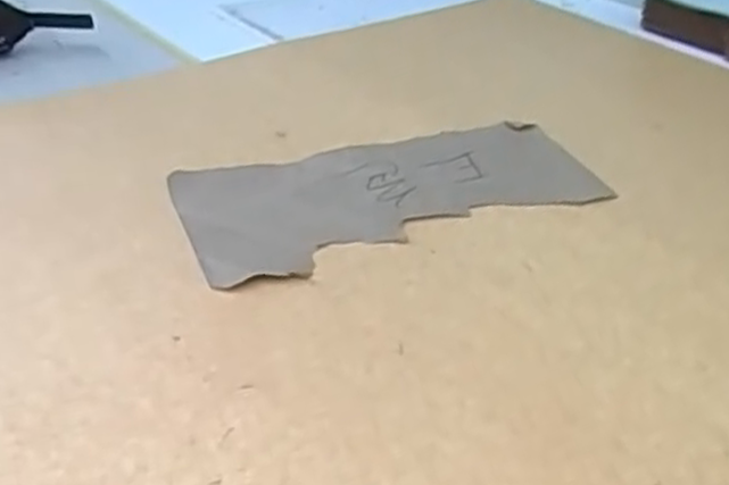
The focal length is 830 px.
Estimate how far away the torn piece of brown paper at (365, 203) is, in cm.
59.2
